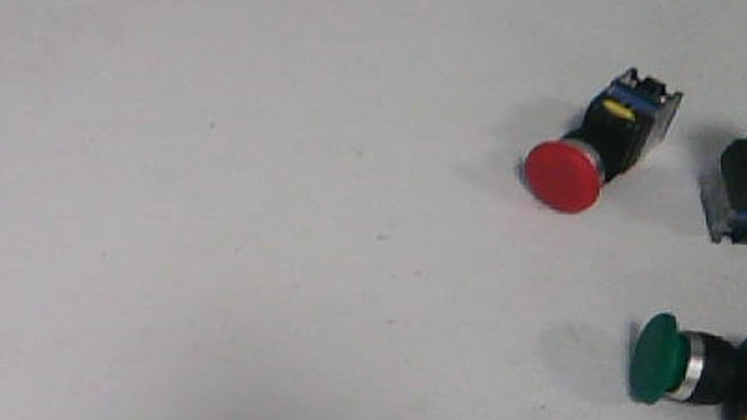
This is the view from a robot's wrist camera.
1. Which way should the camera pan to bring the red button seen at (563, 174) to the centre of the view, left or right?
Right.
2. If the goal is to get the red button seen at (563, 174) farther from the photo's vertical midline, should I tap its right or left side?
Left.
3. Cropping slivers off the image's upper edge, which object is lost sooner, the red button seen at (563, 174) or the green button seen at (662, 348)?
The red button.
